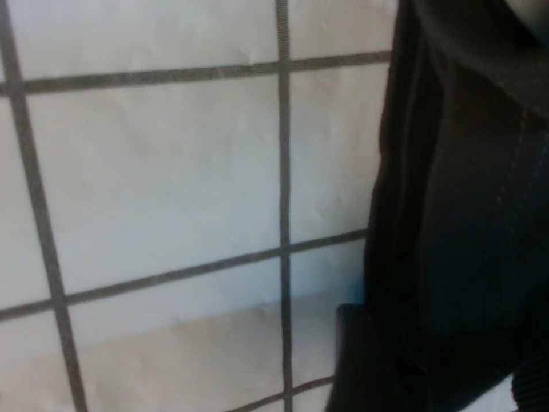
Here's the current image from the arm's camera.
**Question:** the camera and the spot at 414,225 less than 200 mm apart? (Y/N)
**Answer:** Y

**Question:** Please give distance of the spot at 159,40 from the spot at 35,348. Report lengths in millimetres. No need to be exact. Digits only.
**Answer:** 62

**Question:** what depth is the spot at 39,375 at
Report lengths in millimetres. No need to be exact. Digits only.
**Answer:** 100

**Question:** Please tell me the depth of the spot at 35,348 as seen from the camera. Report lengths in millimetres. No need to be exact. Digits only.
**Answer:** 98

